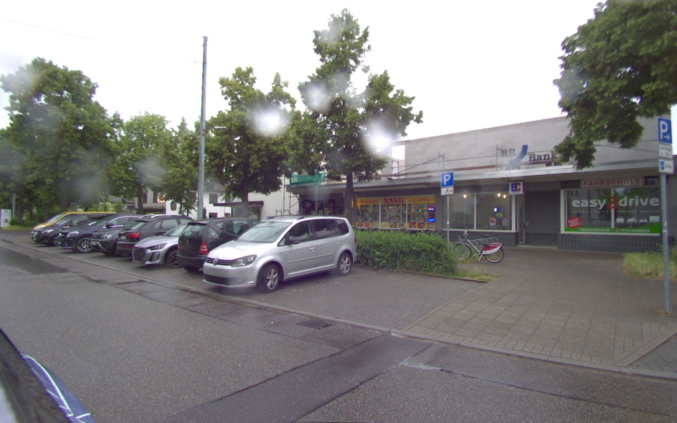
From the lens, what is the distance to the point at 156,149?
3477cm

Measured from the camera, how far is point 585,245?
16418 mm

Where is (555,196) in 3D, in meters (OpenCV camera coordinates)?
(11.72, -0.68, 18.58)

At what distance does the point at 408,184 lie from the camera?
21.1 m

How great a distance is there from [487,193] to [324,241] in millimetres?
13649

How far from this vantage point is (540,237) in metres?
19.0

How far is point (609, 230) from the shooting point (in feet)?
52.4

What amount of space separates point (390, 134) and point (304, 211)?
47.3 ft

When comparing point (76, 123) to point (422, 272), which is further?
point (76, 123)

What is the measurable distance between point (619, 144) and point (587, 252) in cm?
483

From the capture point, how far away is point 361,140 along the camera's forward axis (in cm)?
1660

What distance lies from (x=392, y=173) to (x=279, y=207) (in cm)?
1576

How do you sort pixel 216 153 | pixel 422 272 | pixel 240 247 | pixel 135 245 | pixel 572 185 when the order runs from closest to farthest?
pixel 240 247 < pixel 422 272 < pixel 135 245 < pixel 572 185 < pixel 216 153

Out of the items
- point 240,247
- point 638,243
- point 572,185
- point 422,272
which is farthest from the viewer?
point 572,185

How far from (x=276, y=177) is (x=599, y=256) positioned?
17975mm

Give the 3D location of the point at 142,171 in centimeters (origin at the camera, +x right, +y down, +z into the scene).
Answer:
(-1898, -373, 3509)

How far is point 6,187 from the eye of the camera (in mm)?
39483

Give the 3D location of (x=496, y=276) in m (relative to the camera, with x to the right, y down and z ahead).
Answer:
(4.40, 1.73, 9.49)

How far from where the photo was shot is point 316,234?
8696mm

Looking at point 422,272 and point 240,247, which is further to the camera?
point 422,272

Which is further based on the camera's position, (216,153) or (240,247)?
(216,153)

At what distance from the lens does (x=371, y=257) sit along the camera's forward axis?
1091 cm

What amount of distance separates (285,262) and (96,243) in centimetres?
1010
